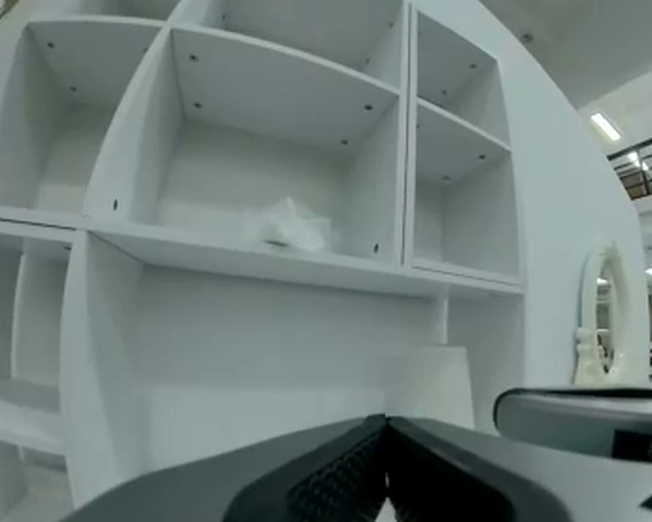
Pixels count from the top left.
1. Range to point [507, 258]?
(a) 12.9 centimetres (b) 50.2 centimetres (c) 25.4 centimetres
b
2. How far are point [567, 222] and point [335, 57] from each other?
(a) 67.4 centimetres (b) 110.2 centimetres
b
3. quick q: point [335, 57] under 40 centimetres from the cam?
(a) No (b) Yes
a
